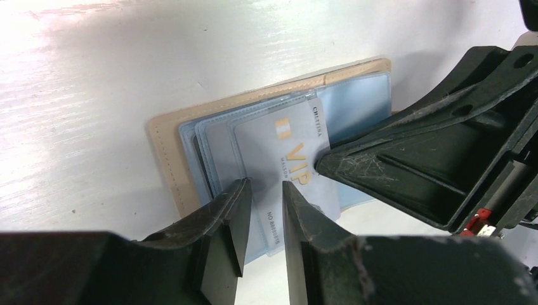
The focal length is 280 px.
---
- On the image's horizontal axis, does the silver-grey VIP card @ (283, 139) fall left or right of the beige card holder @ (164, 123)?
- right
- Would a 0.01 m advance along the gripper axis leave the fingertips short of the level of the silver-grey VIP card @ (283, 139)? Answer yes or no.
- yes
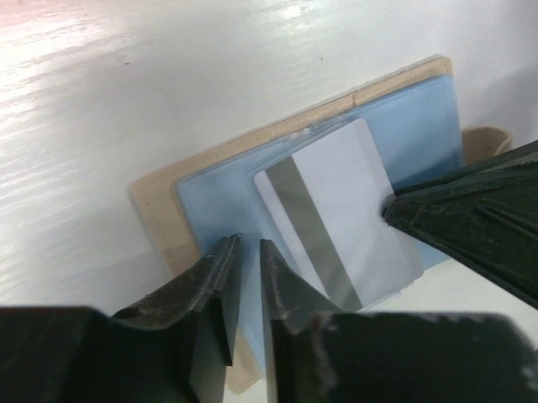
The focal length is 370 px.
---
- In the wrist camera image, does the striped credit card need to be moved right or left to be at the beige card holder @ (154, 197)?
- left
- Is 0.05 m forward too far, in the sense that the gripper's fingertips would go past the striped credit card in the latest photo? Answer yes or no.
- yes
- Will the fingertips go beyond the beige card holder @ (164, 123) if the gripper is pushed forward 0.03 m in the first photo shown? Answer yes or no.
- yes
